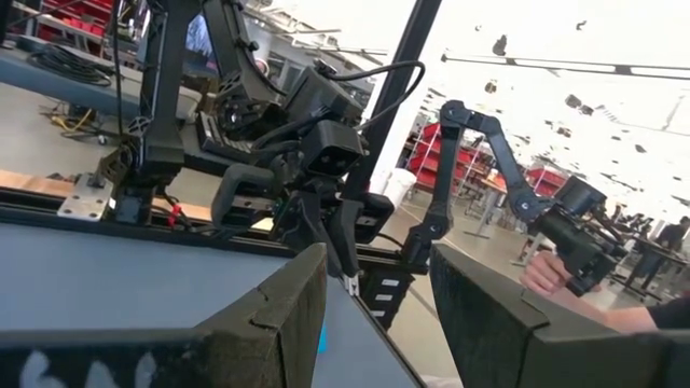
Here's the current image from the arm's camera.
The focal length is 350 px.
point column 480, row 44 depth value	415.6 cm
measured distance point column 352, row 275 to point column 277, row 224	8.3 cm
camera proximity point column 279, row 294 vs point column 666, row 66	Point column 279, row 294
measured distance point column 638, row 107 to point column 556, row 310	500.6 cm
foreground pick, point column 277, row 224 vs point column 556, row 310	Point column 556, row 310
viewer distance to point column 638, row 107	380.9 cm
